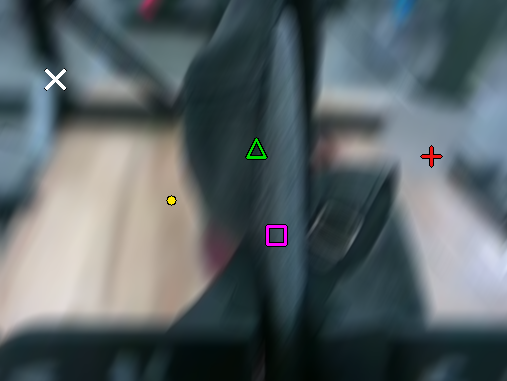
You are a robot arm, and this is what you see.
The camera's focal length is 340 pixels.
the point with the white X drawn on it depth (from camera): 551 mm
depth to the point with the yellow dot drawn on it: 507 mm
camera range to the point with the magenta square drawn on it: 85 mm
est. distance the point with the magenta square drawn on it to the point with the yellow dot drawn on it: 441 mm
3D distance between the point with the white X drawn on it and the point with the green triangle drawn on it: 581 mm
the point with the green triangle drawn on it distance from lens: 106 mm
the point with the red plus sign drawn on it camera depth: 614 mm
